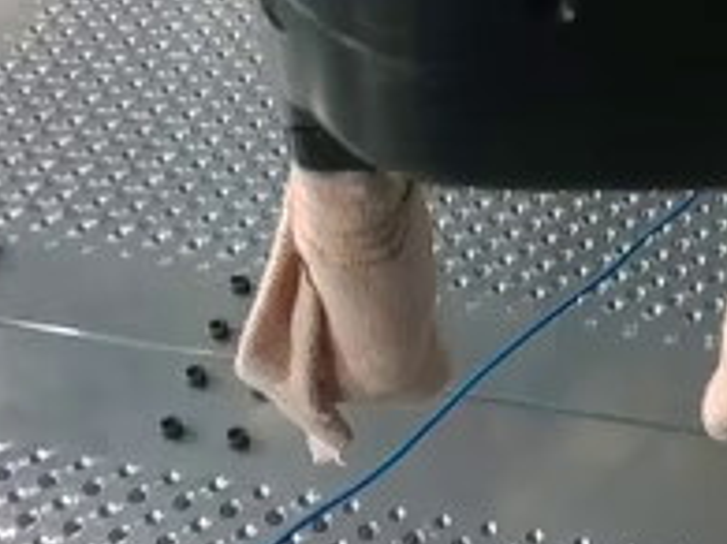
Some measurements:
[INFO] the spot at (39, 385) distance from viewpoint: 55cm.
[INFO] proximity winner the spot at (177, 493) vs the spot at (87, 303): The spot at (177, 493).
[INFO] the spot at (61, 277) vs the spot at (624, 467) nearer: The spot at (624, 467).
